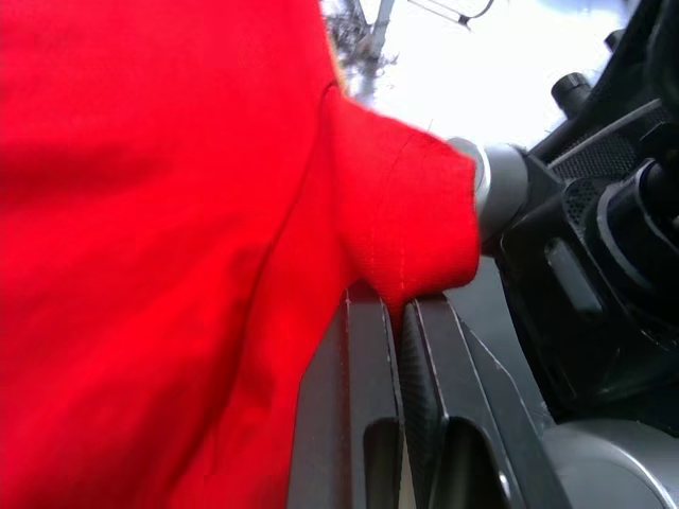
i need the depth for the red fabric @ (413, 232)
Use cm. Reply in plain English. The red fabric @ (413, 232) lies at roughly 8 cm from the camera.
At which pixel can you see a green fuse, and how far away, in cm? I'd need a view that shows the green fuse, and this one doesn't.
